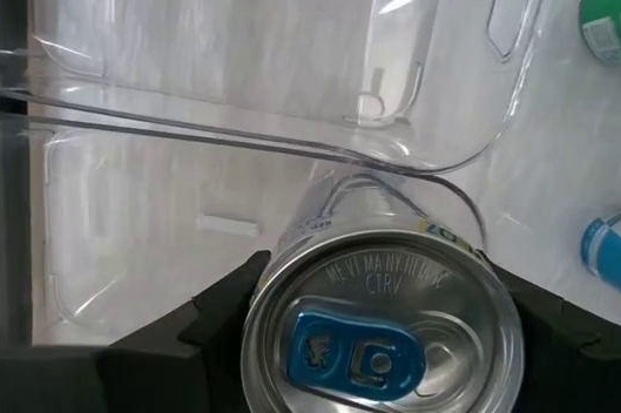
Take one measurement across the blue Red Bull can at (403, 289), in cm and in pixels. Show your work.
Actual span: about 4.7 cm
Opposite edges: (257, 289), (504, 289)
Span in the image = 504 - 257 = 247 px
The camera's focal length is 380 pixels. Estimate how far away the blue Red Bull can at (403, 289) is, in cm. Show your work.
Depth = focal length * actual span / span in the image = 380 * 4.7 / 247 = 7.2 cm
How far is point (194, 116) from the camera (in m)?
0.228
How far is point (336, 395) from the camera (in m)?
0.070
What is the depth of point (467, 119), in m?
0.230
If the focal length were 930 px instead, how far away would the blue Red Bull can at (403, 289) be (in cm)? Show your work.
Depth = focal length * actual span / span in the image = 930 * 4.7 / 247 = 17.7 cm
